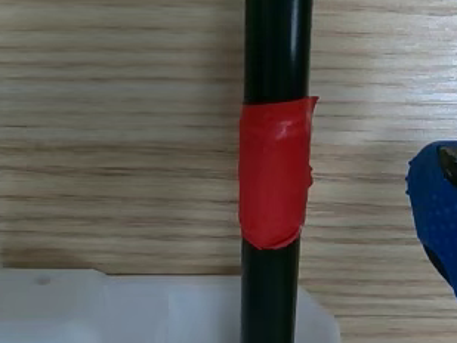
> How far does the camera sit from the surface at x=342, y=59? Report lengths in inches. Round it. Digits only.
5
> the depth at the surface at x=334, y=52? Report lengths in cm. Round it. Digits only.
12
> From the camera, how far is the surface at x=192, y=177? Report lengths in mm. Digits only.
137
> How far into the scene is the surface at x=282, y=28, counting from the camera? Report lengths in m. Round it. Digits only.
0.09
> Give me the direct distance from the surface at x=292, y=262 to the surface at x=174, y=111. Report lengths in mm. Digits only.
42
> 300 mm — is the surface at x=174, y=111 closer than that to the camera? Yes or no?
Yes.
